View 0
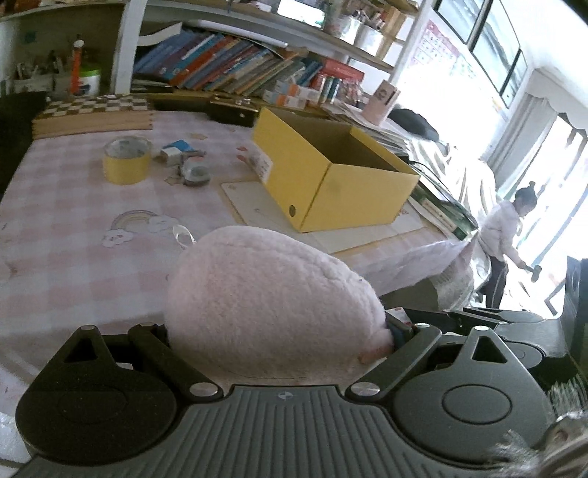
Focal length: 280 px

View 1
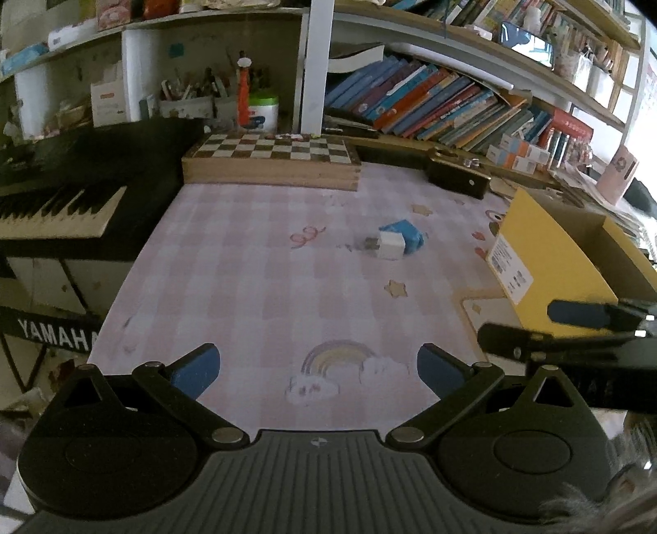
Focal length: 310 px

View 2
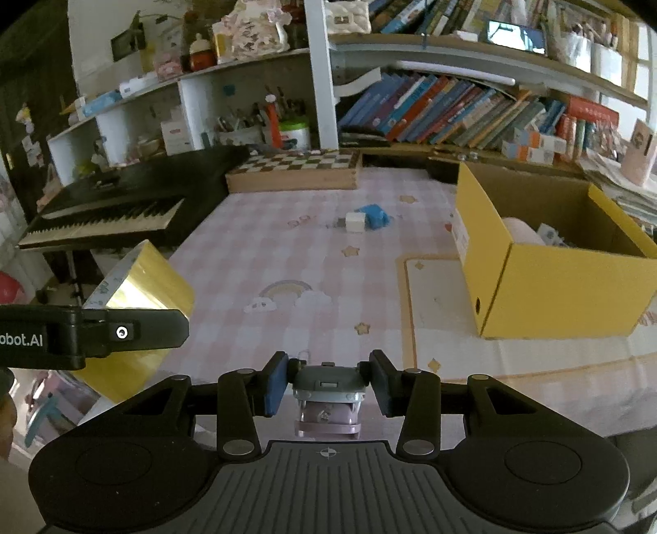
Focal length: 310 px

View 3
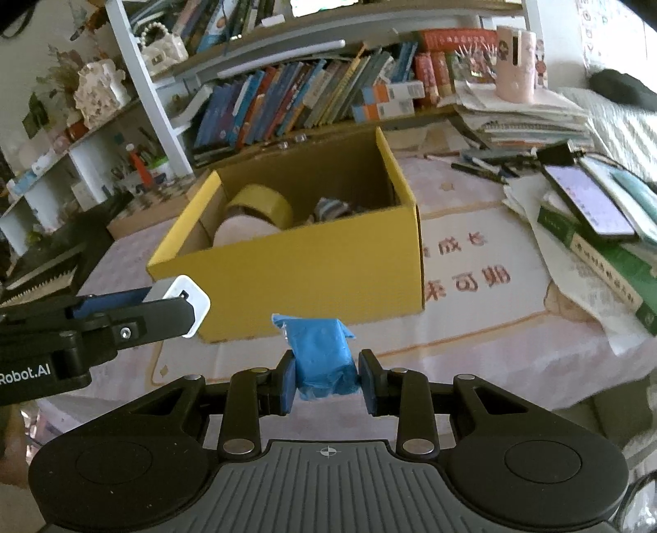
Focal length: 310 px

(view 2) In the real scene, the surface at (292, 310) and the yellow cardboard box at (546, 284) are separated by 26.6 centimetres, point to point.
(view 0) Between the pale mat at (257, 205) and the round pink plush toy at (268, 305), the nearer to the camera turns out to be the round pink plush toy.
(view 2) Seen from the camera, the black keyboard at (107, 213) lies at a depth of 63.5 centimetres.
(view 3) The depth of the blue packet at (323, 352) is 13.0 centimetres.
